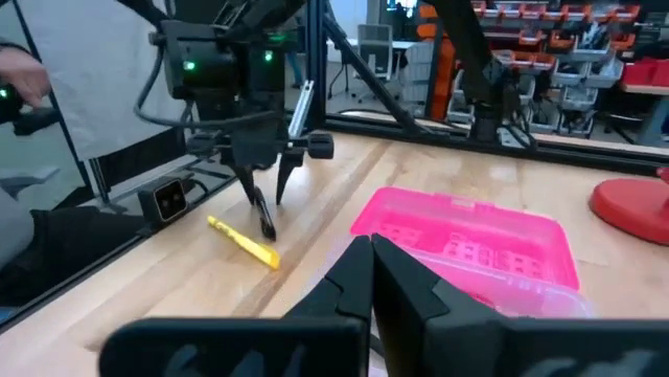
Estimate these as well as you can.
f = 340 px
Input: hey which is further back, the spot at pixel (x=208, y=26) or the spot at pixel (x=586, y=134)
Tell me briefly.
Output: The farther one is the spot at pixel (x=586, y=134).
Input: hey which is further back, the spot at pixel (x=457, y=291) or the spot at pixel (x=333, y=79)
Tell me briefly.
Output: The farther one is the spot at pixel (x=333, y=79).
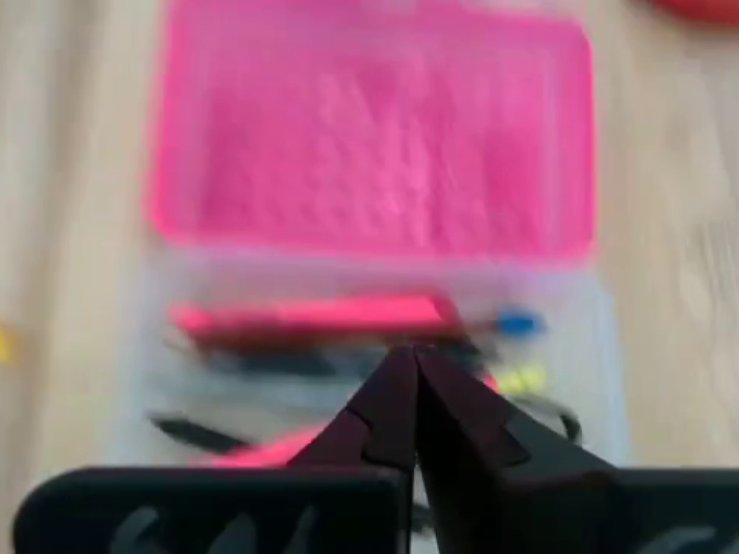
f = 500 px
Input: hey which is further back, the spot at pixel (x=447, y=111) or the spot at pixel (x=394, y=377)
Tell me briefly.
Output: The farther one is the spot at pixel (x=447, y=111).
Input: hey which is further back, the spot at pixel (x=470, y=520) or the spot at pixel (x=699, y=177)
Tell me briefly.
Output: The farther one is the spot at pixel (x=699, y=177).
